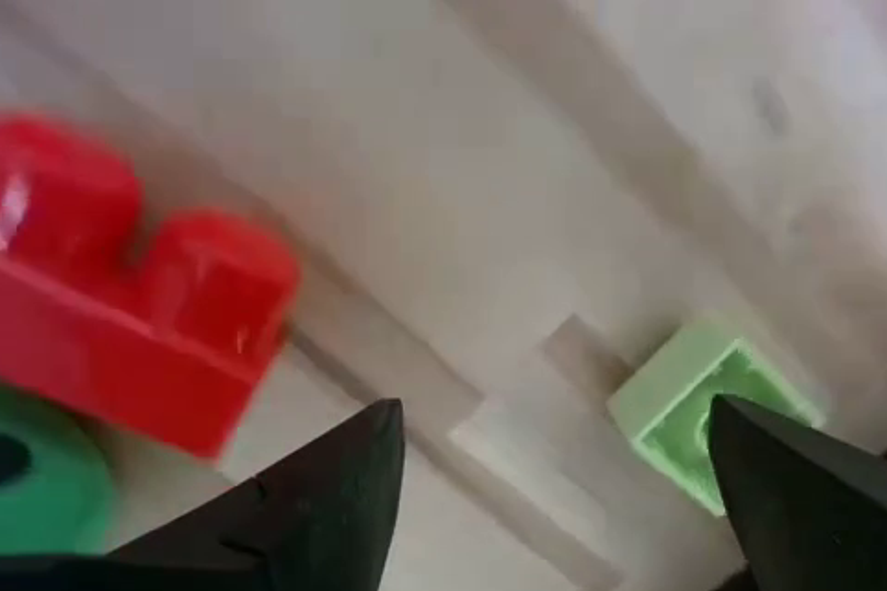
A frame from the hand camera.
A gripper heading camera-left to come level with the red block located at (138, 337) halts here. Which error is this, overshot or stopped short?
Answer: Stopped short.
If the arm on the image's right takes whichever of the two is further right, which does it take, the red block located at (138, 337) or the green block located at (707, 365)?
Answer: The green block.
